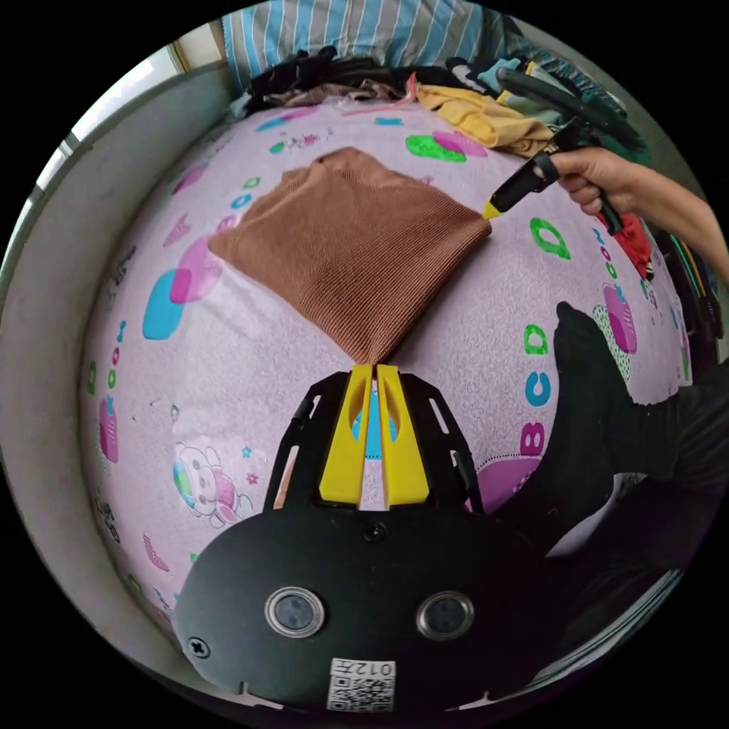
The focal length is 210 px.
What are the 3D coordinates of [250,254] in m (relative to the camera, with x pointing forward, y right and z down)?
(0.211, -0.137, -0.138)

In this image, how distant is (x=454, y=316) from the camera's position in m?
0.215

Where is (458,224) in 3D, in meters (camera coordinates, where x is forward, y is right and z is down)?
(0.217, 0.115, -0.183)

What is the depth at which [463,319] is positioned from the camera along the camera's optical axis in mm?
214

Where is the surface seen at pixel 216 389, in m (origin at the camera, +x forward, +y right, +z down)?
(0.217, -0.178, 0.022)

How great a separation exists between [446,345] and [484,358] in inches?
1.78

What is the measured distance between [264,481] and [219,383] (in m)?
0.124

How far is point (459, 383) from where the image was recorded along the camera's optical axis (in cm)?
20.4

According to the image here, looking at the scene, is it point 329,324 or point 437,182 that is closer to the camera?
point 329,324

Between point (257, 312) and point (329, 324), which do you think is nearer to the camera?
point (329, 324)

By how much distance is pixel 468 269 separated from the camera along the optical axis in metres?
0.222

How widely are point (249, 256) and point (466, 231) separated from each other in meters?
0.265

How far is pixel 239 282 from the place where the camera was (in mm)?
237

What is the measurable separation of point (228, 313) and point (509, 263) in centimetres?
36.6

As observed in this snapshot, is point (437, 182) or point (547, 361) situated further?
point (437, 182)

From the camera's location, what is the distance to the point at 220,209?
0.267 metres

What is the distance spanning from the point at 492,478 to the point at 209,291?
16.46 inches

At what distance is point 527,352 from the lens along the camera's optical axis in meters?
0.203

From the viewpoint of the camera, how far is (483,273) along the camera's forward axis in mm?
221

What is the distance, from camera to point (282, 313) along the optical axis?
22.6cm

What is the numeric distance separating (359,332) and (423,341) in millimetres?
69
